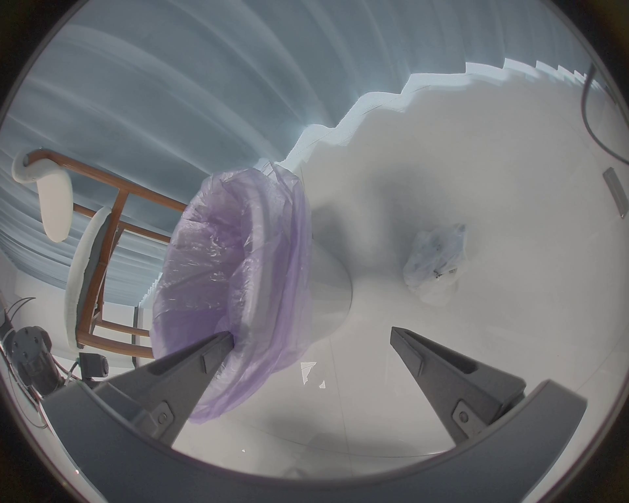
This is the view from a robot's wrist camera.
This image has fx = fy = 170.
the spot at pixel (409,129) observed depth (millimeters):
323
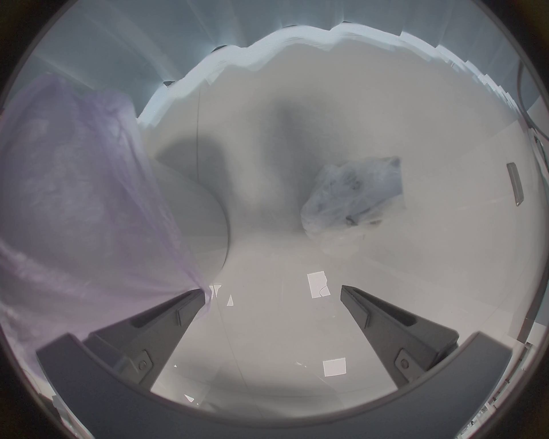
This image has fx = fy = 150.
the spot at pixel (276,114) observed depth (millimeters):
218
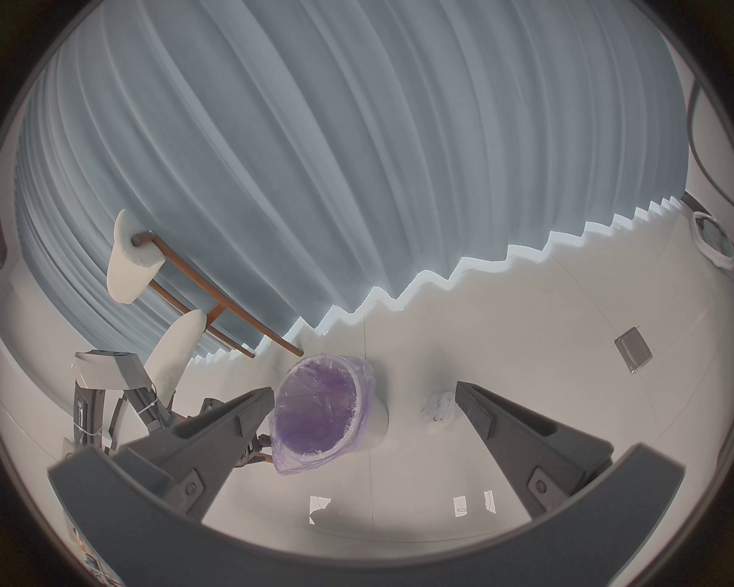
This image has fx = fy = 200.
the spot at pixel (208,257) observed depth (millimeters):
588
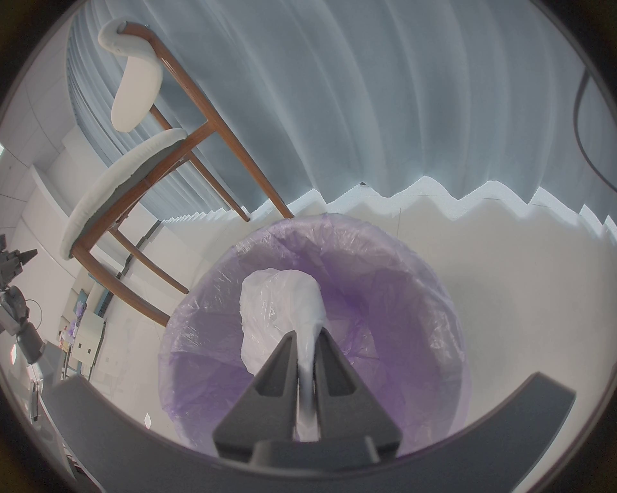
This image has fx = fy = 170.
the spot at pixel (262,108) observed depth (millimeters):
387
